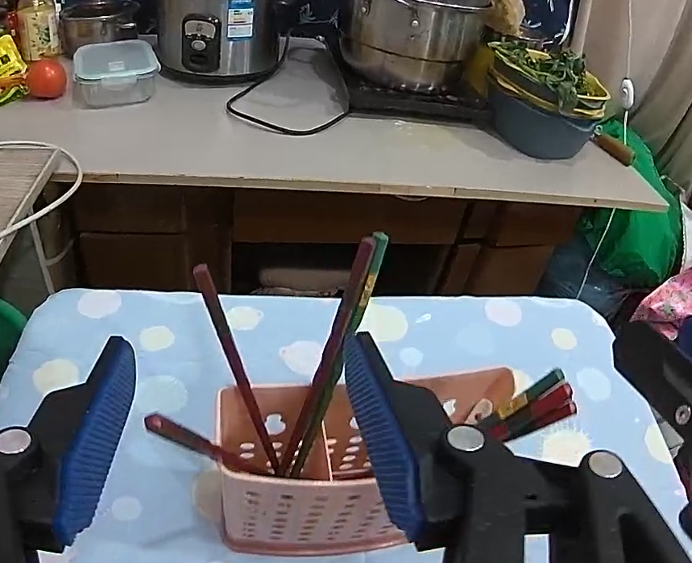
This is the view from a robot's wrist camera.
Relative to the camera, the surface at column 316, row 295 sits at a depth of 49.5 inches.
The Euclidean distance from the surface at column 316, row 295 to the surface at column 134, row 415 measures 34.2 inches.
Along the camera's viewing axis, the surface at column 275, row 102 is 32.4 inches out.
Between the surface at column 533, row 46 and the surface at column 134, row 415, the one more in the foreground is the surface at column 134, row 415.
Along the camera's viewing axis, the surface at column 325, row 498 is 10.2 inches out.
